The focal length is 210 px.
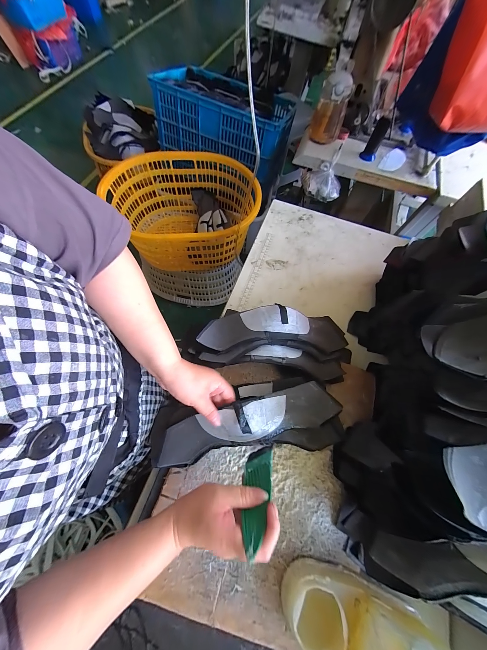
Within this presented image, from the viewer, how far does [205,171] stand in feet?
3.360

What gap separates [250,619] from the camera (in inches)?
12.15

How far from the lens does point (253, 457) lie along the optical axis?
0.330m

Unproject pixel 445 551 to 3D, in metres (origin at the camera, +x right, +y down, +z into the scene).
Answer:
(0.238, 0.267, 0.253)

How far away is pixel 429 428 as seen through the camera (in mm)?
288

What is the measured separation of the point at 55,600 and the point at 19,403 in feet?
0.767

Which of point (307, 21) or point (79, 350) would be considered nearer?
point (79, 350)

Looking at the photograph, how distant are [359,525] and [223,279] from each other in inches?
42.37

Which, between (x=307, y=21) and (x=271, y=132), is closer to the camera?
(x=271, y=132)

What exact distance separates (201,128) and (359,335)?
45.73 inches

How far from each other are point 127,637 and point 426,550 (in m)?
0.417

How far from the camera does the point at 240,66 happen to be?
1.860 m

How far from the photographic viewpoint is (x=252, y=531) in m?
0.242

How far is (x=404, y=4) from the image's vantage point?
23.78 inches

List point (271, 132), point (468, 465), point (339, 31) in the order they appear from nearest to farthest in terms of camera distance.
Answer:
point (468, 465)
point (271, 132)
point (339, 31)

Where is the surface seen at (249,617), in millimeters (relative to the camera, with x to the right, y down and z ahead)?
(8, 421, 310)

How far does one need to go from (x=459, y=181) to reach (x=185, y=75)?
56.17 inches

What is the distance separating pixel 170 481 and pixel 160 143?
1446mm

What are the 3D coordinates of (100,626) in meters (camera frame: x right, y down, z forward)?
(-0.143, 0.301, 0.215)

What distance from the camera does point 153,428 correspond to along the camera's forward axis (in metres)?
0.388

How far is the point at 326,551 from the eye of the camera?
34.3 centimetres

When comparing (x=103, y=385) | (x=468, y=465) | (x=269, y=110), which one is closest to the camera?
(x=103, y=385)

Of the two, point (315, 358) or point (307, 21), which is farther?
point (307, 21)
